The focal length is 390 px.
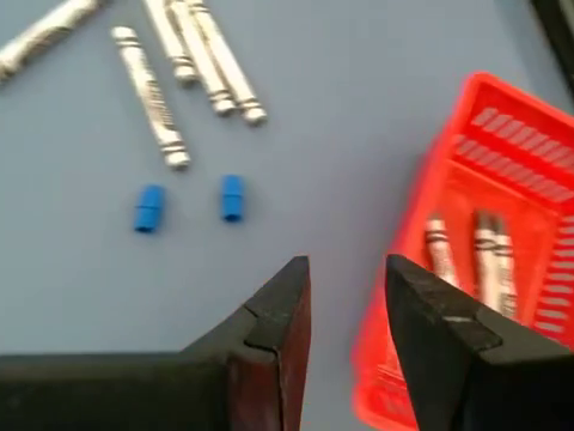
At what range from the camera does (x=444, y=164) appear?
0.513 feet

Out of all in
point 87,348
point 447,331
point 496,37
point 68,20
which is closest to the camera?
point 447,331

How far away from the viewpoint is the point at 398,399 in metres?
0.14

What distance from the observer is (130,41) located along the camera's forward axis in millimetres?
202

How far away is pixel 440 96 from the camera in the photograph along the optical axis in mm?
224

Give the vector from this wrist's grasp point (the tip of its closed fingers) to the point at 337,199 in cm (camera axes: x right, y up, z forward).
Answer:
(0.9, 2.7, 9.7)

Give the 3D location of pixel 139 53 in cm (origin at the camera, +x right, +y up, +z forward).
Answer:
(-7.5, 8.2, 20.1)

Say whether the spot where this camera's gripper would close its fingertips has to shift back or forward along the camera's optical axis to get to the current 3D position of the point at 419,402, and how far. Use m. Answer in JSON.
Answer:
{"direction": "back", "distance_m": 0.027}

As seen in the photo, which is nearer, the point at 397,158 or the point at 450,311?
the point at 450,311

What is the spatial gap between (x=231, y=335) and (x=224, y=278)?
5.09 inches

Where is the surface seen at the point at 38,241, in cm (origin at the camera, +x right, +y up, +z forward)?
(-11.4, -1.2, 18.5)

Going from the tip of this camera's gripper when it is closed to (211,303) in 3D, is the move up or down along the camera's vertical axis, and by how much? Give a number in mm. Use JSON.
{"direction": "down", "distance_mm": 24}

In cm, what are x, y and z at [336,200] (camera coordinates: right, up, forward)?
(2.7, 0.8, 20.5)

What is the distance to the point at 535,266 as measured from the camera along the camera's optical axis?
0.677 ft

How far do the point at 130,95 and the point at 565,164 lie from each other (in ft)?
0.73

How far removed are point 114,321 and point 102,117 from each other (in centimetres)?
9.9

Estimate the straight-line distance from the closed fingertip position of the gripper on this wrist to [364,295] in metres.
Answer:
0.09

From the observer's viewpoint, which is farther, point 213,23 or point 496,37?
point 496,37

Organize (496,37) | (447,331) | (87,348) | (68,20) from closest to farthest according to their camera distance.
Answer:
(447,331)
(87,348)
(68,20)
(496,37)

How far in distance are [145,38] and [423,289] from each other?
19.8 centimetres

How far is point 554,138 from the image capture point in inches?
6.85

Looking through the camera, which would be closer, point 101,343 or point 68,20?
point 101,343

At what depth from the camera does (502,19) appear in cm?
24.1

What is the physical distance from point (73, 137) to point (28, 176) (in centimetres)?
2.7

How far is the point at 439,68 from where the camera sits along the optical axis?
0.23 m

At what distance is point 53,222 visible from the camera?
0.613 feet

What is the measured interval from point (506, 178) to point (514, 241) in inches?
1.38
